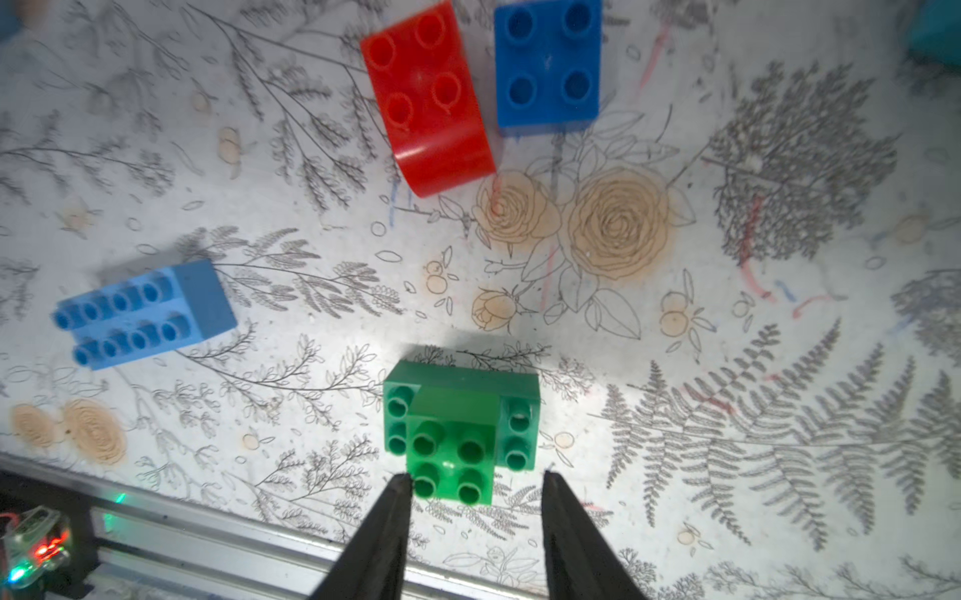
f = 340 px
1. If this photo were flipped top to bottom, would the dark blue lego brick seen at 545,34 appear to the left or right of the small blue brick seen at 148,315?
right
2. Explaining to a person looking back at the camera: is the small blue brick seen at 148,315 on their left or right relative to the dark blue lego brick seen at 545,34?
right
